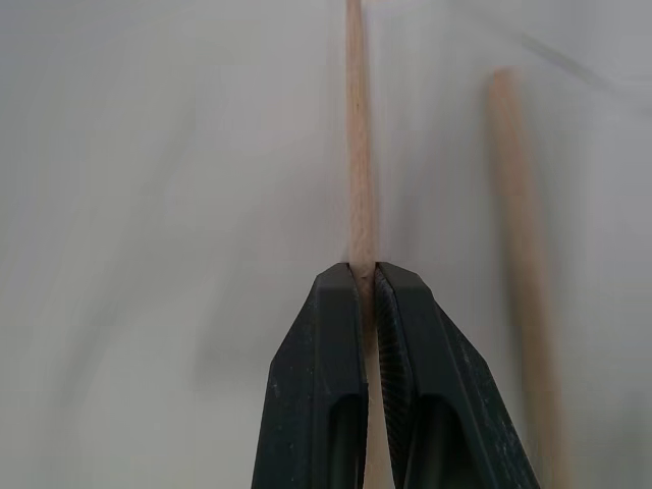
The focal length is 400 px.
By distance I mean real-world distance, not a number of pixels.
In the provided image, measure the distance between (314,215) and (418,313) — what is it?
0.046 meters

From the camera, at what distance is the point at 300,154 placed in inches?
4.42

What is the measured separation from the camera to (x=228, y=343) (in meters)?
0.105

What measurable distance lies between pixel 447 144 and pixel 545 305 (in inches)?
2.06

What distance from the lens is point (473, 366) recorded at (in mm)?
65

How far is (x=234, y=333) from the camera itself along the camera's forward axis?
0.105 m

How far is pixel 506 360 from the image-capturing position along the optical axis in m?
0.104

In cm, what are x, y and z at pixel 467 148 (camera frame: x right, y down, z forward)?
(4.2, -2.8, 11.7)

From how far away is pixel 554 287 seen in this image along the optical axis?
10.9 cm

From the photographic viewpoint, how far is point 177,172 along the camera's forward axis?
112 millimetres

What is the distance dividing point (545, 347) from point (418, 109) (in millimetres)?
75

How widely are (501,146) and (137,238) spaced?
107 mm

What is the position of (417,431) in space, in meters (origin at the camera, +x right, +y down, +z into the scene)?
(0.014, 0.029, 0.062)

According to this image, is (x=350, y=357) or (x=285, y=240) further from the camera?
(x=285, y=240)

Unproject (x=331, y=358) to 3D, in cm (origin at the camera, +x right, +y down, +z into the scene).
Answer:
(0.1, 1.8, 6.4)

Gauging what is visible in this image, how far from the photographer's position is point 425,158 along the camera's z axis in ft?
0.378

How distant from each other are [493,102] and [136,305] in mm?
118

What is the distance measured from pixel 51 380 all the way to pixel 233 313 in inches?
1.93

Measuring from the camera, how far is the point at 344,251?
107 millimetres
